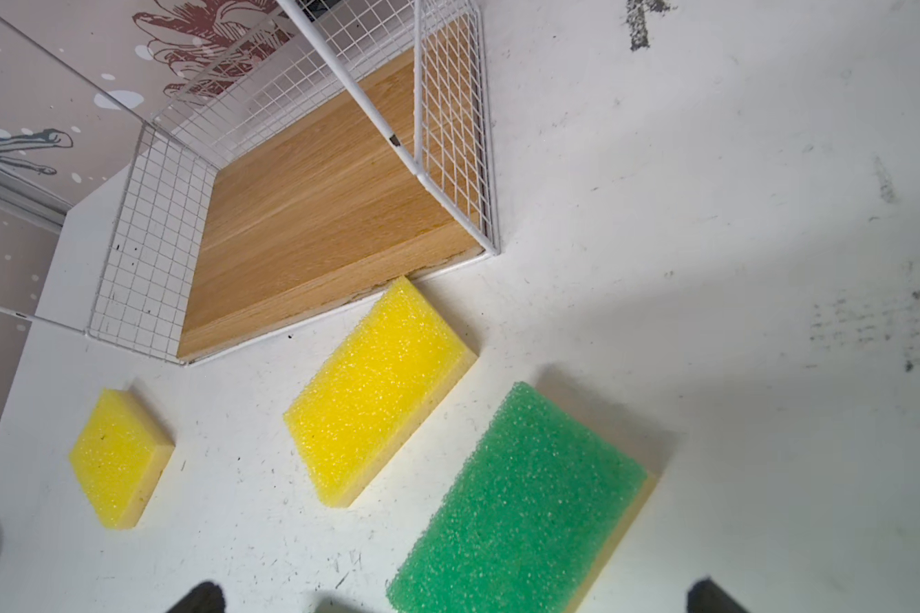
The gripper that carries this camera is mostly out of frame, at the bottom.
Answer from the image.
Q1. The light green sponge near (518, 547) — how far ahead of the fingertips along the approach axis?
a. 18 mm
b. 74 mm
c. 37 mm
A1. b.

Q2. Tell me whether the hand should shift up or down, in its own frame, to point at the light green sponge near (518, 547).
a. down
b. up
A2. a.

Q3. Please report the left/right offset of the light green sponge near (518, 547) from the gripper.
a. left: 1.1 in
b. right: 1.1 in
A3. b.

